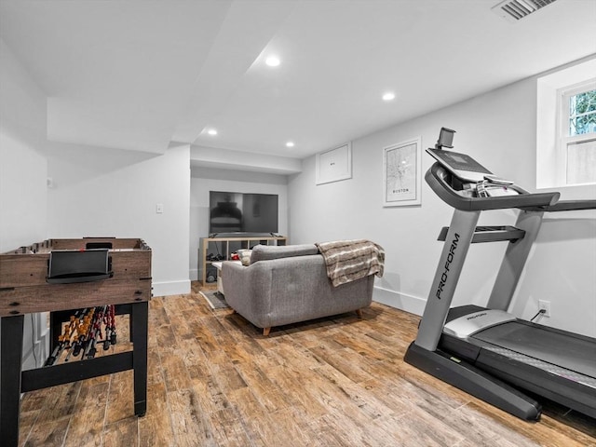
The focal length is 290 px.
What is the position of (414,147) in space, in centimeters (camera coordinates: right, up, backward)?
(139, 90, -346)

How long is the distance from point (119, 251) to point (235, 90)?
6.64ft

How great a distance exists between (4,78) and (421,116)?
3.54m

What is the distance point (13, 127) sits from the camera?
1.59 m

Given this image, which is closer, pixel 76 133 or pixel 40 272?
pixel 40 272

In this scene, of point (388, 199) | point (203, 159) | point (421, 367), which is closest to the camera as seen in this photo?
point (421, 367)

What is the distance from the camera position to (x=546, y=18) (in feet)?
5.81

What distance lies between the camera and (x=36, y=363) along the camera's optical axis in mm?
1901

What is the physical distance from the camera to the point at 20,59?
1601mm

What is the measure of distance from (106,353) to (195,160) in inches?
128

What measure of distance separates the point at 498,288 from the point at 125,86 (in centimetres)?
321

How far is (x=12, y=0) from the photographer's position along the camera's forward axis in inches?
46.4

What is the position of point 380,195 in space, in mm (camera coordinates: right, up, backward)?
(1106, 381, -3908)

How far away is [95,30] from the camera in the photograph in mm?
1377

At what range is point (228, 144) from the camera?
15.5 feet

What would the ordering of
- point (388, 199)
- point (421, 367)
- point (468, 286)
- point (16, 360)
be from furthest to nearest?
point (388, 199) → point (468, 286) → point (421, 367) → point (16, 360)

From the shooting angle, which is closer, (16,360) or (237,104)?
(16,360)

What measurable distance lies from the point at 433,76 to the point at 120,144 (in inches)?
140

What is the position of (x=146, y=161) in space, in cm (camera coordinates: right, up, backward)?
(-208, 85, -401)

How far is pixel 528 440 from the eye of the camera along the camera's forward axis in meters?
1.41

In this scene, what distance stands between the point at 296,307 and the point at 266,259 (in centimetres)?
55

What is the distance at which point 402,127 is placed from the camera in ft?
11.9

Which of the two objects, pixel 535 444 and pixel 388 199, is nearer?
pixel 535 444
